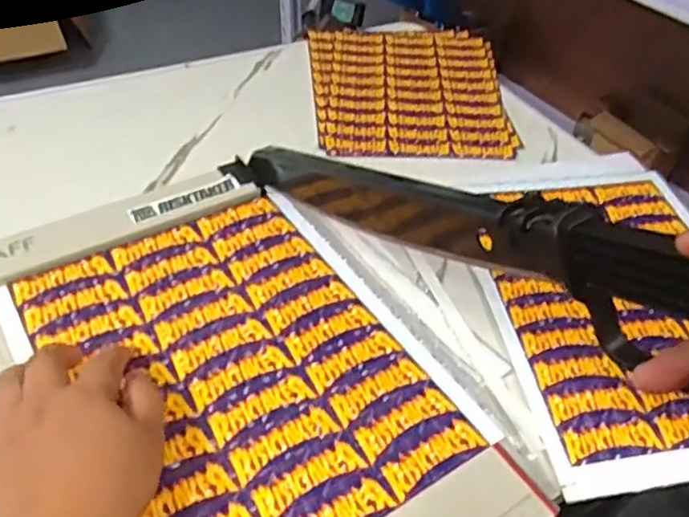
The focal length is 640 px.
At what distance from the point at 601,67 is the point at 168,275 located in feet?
3.591

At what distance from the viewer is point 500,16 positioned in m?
1.407

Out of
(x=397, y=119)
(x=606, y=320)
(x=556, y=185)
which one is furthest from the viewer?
(x=397, y=119)

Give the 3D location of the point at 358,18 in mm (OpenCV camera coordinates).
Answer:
(29, -504, 1339)

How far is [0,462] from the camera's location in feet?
1.006

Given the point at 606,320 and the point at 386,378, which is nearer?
the point at 606,320

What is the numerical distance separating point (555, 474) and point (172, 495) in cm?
21.7

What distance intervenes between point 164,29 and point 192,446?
69.26 inches

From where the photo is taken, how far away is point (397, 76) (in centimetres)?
70.7

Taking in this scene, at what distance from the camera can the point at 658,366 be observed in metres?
0.210

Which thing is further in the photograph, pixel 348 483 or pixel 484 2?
pixel 484 2

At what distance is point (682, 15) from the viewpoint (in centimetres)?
61.3

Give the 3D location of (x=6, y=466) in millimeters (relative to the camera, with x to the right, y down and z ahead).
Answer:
(-154, 95, 301)

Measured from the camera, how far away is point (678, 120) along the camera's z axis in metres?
1.134

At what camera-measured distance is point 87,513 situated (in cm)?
27.6

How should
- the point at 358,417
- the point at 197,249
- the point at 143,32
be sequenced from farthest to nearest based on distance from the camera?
the point at 143,32 → the point at 197,249 → the point at 358,417

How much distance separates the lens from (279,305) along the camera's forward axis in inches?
16.64

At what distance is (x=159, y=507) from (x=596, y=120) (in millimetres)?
1109

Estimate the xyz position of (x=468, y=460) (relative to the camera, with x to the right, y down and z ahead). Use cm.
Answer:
(6.7, 10.9, 33.8)

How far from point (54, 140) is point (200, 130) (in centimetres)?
12.9

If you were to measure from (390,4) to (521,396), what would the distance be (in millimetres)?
1096

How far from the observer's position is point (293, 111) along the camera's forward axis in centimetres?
65.0

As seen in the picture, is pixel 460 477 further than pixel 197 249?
No
